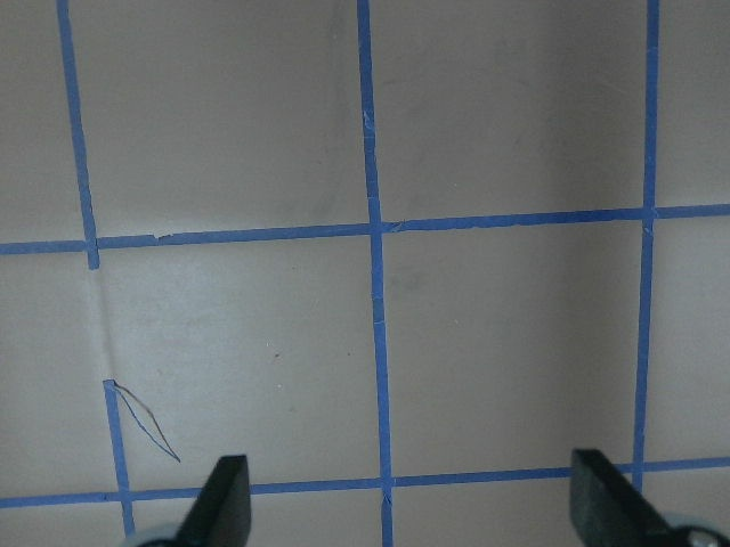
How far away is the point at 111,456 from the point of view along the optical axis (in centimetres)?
48.9

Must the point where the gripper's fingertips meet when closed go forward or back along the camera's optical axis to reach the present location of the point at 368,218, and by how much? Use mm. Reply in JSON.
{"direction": "forward", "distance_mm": 296}

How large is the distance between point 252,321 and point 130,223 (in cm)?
13.3

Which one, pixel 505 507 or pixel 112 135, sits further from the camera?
pixel 505 507

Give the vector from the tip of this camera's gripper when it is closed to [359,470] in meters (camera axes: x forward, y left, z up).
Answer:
(0.334, 0.019, -0.126)

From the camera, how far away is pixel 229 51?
0.433 metres

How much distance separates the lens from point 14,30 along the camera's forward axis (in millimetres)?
428

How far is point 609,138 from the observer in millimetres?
448

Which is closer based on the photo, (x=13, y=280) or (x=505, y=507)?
(x=13, y=280)

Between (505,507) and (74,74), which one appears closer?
(74,74)

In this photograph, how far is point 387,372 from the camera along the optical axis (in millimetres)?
479

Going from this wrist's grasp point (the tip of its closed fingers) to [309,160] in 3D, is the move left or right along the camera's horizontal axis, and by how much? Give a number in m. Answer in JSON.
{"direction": "left", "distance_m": 0.060}

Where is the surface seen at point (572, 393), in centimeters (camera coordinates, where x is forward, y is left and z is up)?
(48.5, -18.7, -11.0)

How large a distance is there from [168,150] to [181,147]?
0.039 ft

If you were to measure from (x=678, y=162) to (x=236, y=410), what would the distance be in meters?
0.444

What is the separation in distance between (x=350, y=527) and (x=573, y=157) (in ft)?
1.289

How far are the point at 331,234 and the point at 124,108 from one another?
19.9 centimetres

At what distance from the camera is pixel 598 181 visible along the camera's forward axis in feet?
1.488

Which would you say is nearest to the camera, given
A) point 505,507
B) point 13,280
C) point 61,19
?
point 61,19

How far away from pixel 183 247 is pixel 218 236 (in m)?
0.033

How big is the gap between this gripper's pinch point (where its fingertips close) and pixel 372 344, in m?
0.315

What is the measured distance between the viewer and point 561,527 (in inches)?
19.95

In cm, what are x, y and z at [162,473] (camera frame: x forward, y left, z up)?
(49.3, 19.1, -18.6)

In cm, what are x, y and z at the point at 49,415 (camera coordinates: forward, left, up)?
(48.2, 29.0, -13.0)

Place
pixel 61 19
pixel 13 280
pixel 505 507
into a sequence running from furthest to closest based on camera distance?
pixel 505 507
pixel 13 280
pixel 61 19

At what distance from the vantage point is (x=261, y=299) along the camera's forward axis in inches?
18.38

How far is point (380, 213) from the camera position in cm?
45.6
